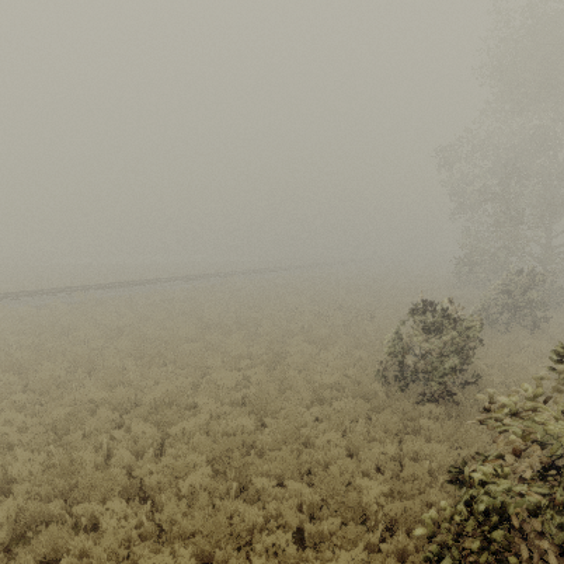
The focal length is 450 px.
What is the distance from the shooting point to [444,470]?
8535 mm

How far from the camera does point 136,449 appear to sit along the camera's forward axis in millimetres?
9227

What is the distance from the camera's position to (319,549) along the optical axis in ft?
20.9

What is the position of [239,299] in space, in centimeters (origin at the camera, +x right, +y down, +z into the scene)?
(-269, 128, 2864)

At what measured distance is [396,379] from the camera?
42.3ft

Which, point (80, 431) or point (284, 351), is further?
point (284, 351)

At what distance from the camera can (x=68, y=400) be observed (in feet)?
37.7

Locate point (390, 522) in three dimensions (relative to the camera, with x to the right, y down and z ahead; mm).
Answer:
(1848, 4095, 7055)

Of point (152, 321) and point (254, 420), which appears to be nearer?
point (254, 420)

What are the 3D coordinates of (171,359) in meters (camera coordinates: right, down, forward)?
(-3.92, 2.85, 15.88)

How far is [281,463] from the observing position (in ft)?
26.9

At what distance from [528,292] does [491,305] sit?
1675 mm

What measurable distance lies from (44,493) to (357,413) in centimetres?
685

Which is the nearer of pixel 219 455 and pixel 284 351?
pixel 219 455

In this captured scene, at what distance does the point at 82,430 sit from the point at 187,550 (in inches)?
223

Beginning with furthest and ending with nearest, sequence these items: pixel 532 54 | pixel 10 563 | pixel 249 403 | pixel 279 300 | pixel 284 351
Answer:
pixel 532 54, pixel 279 300, pixel 284 351, pixel 249 403, pixel 10 563

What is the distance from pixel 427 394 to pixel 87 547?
31.1 feet

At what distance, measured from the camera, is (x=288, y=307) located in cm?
2668

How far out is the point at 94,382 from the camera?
1299 centimetres

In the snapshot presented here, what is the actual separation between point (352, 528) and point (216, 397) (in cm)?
651

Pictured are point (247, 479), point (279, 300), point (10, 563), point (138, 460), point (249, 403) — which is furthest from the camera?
point (279, 300)

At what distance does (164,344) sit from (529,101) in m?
25.5
